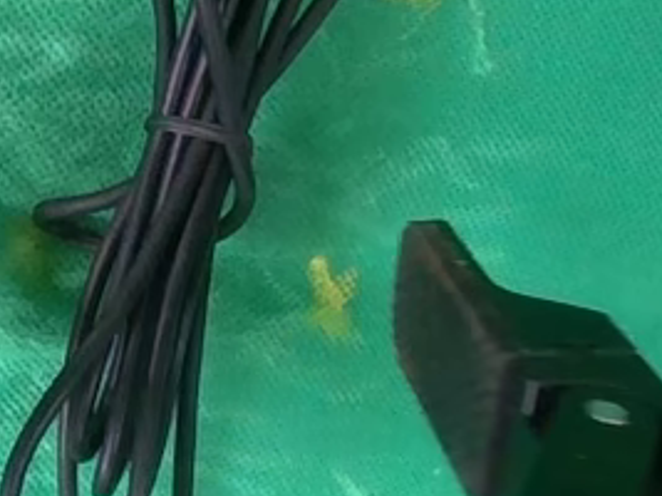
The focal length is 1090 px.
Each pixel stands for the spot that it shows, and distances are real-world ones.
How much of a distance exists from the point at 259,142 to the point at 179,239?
27mm

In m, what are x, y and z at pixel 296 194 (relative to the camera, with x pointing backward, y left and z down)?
(-0.195, 0.007, -0.009)

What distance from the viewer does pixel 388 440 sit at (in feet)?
0.722

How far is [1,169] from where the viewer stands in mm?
171

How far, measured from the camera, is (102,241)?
171mm

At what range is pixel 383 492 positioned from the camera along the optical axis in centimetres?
22.4

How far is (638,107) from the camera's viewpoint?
0.219 m

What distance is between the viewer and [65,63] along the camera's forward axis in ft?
0.559

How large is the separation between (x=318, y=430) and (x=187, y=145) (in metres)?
0.072

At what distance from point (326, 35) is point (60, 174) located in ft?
0.167

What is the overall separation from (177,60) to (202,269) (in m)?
0.034

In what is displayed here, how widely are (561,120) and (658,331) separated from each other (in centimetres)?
5.2

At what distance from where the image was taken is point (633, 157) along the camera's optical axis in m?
0.222

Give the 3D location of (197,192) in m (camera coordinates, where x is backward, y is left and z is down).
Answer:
(-0.168, 0.021, -0.009)

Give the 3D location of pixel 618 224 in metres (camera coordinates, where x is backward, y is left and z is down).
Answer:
(-0.226, -0.053, -0.005)

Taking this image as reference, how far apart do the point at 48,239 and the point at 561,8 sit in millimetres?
100

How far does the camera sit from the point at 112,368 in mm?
175

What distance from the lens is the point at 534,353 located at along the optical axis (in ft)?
0.428
